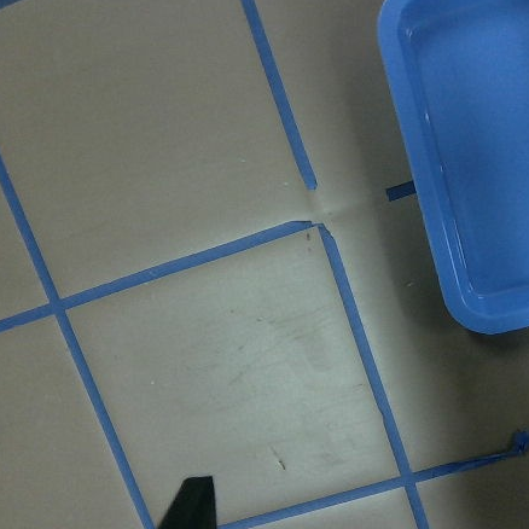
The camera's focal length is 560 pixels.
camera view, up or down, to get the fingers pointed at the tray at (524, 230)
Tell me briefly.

Move the hand up.

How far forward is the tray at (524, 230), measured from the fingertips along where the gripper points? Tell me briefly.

About 296 mm.

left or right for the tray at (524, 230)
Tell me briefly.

Confirmed: right.

